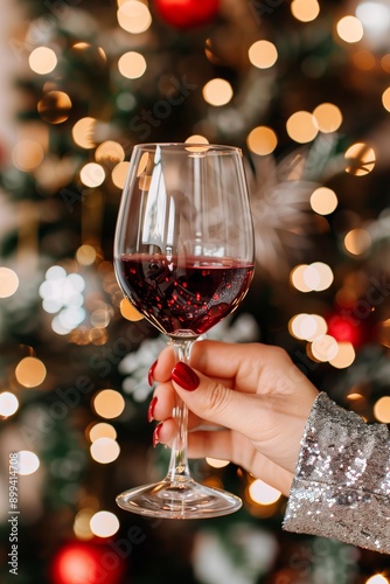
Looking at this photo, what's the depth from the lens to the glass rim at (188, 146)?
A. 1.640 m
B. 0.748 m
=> B
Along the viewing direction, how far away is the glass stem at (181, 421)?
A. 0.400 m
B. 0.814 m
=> B
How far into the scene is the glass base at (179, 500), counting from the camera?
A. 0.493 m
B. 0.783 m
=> B
